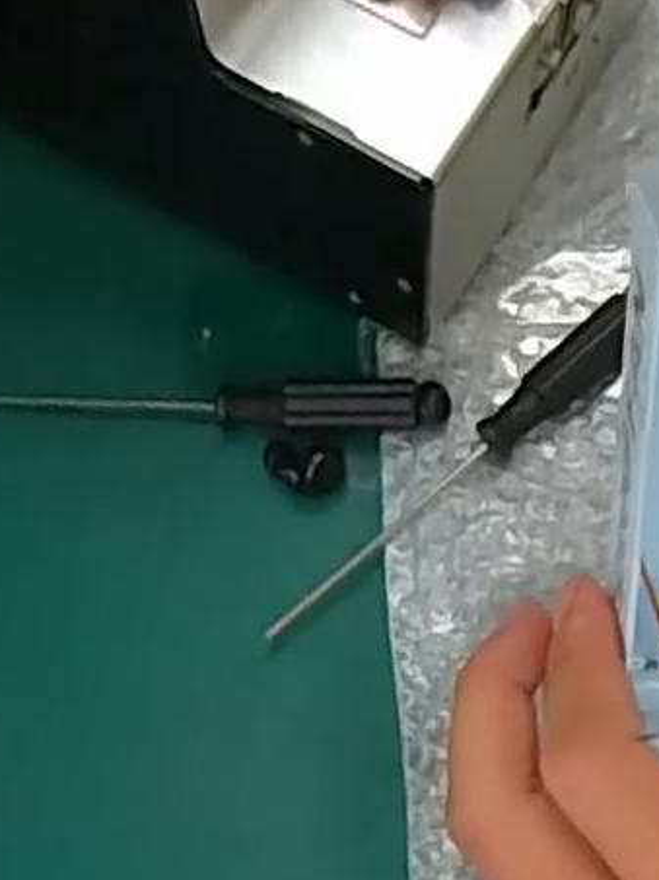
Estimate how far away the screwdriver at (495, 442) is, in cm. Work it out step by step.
Edge pixels: (270, 648), (624, 319)
True size across the line of sight ~ 12.3 cm
Apparent size = sqrt((624 - 270)**2 + (648 - 319)**2) = 483 px
Focal length ~ 1240 px
Depth = focal length * true size / apparent size = 1240 * 12.3 / 483 = 31.6 cm
